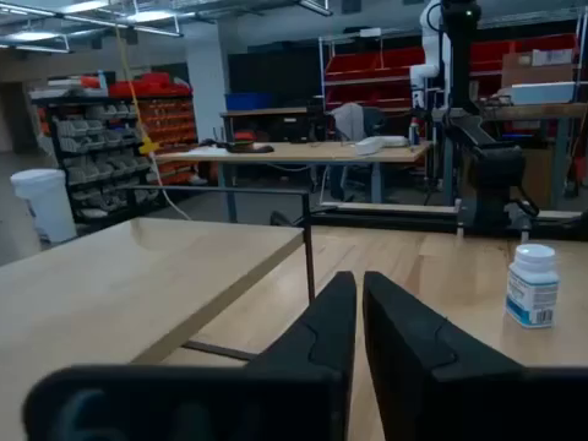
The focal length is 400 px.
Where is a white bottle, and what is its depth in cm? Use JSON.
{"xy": [534, 279], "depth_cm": 42.1}
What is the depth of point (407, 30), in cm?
452.2
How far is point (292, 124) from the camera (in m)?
3.112
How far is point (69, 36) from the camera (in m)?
4.812
